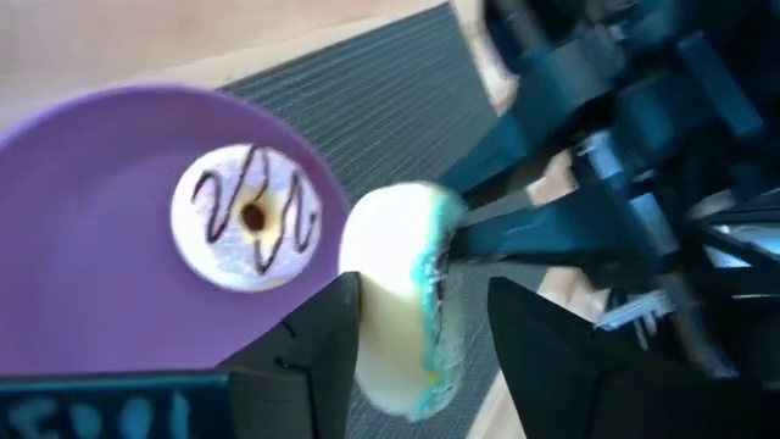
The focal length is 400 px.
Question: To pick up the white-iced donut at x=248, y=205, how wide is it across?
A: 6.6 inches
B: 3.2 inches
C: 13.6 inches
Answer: B

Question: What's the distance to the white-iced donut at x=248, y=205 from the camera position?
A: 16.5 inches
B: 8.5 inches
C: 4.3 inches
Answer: B

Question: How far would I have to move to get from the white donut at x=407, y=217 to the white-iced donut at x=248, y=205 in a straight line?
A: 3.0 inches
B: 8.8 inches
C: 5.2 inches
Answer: C

